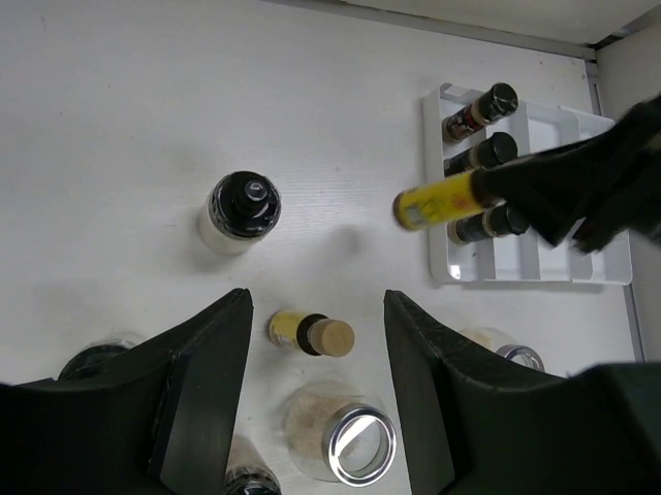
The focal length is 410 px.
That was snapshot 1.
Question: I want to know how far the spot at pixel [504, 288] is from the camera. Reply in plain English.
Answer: The depth is 57.4 centimetres.

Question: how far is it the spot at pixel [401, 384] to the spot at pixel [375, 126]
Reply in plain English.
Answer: I'd say 45.7 centimetres.

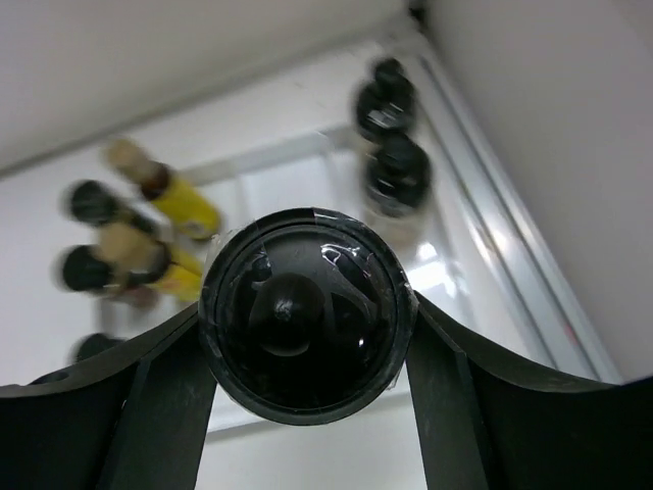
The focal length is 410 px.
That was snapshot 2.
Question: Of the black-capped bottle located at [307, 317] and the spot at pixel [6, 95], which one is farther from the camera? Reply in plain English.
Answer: My answer is the spot at pixel [6, 95].

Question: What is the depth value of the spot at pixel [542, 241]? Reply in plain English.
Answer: 40.1 centimetres from the camera.

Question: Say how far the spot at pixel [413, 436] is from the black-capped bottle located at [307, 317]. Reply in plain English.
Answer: Best guess: 29.5 centimetres.

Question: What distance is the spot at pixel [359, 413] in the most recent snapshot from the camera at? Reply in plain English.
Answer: I'd estimate 35.9 centimetres.

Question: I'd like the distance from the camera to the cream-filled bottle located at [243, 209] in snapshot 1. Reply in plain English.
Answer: I'd estimate 32.9 centimetres.

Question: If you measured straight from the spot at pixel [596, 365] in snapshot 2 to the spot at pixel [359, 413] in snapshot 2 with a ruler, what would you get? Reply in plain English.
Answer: ~21.8 centimetres

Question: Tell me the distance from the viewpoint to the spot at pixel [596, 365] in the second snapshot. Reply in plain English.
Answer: It's about 35.9 centimetres away.

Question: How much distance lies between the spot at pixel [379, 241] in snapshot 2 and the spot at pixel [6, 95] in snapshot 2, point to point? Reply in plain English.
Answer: It comes to 51.0 centimetres.

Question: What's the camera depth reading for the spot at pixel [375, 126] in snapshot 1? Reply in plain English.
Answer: It's about 52.2 centimetres away.

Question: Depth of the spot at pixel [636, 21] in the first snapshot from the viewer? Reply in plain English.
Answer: Approximately 68.9 centimetres.

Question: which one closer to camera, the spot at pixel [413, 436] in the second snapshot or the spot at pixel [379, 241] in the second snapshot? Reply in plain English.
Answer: Going with the spot at pixel [379, 241] in the second snapshot.

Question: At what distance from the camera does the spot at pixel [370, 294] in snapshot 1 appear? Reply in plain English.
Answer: 49.2 centimetres.

